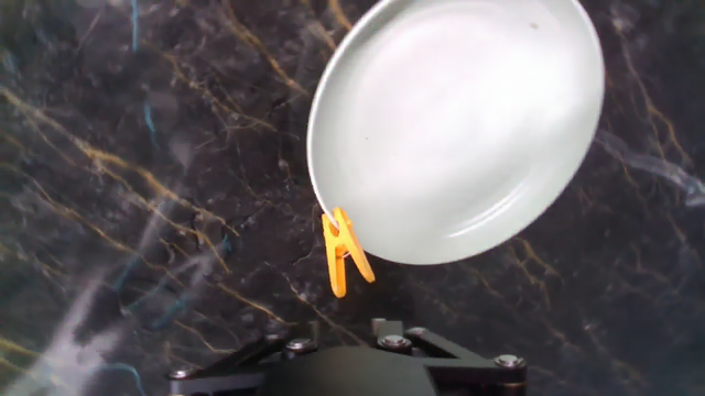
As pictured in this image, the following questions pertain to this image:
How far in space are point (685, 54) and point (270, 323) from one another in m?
0.367

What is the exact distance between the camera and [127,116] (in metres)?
0.277

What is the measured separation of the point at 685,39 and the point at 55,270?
455 millimetres

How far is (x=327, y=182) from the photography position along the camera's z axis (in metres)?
0.310

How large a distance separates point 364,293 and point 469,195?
0.111 m

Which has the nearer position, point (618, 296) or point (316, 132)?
point (316, 132)

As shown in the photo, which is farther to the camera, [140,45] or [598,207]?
[598,207]

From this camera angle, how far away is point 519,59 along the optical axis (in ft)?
1.061

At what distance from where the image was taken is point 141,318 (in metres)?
0.341

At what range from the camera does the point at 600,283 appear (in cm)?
46.4

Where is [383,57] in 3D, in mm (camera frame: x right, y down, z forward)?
(17, -81, 297)

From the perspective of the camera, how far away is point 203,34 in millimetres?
267

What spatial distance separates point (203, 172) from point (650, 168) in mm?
353

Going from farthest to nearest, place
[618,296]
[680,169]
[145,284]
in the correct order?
[618,296] → [680,169] → [145,284]

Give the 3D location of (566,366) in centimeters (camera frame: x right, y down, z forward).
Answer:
(21.5, 17.7, 51.0)

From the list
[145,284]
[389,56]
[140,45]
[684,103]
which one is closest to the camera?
[140,45]

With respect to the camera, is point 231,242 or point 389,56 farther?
point 231,242

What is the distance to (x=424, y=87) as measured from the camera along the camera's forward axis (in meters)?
0.316

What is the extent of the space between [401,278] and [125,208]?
0.206 meters

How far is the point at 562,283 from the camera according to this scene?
1.472 feet

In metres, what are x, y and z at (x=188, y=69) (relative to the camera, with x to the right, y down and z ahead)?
(-0.092, -0.068, 0.274)

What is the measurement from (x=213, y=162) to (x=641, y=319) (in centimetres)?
45.5

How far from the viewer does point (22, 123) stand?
0.264 meters
